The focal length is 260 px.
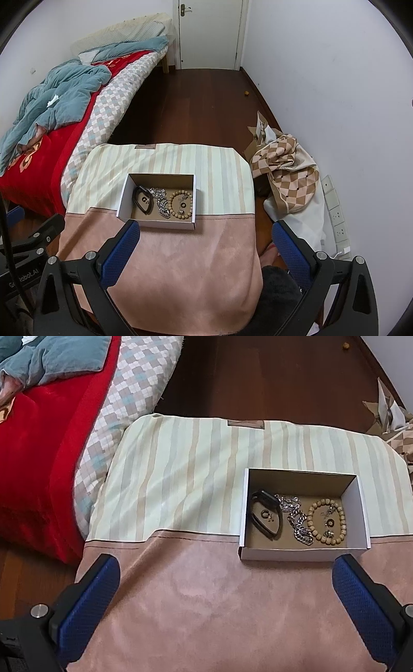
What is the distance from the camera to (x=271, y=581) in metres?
0.366

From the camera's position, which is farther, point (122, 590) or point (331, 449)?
point (331, 449)

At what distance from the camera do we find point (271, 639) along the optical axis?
0.329 m

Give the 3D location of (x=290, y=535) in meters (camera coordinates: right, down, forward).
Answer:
(0.131, 0.051, 0.393)

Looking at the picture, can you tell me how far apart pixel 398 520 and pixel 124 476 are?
1.679 feet

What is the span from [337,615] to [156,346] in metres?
0.789

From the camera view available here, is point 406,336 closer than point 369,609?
No

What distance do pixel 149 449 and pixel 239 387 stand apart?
0.897 m

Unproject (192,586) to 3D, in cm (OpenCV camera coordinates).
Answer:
(-2.2, 12.3, 37.4)

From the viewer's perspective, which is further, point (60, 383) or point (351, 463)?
point (60, 383)

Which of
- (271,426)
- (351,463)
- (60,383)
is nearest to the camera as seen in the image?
(351,463)

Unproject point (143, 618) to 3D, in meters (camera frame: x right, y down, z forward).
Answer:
(-0.096, 0.173, 0.357)

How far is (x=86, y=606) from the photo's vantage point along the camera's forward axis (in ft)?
0.275

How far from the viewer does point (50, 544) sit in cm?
55.4

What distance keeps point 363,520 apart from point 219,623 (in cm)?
25.3

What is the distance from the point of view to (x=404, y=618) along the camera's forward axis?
0.201ft

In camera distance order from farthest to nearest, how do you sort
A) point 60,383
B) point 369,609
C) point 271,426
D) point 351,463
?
point 60,383 > point 271,426 > point 351,463 > point 369,609

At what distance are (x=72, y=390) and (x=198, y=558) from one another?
1.622ft

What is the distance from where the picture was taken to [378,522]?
38.3 cm

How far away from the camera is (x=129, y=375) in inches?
22.86

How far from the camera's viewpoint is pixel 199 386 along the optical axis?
4.012 ft

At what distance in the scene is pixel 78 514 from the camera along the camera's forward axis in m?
0.444

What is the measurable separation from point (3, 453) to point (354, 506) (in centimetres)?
71.4
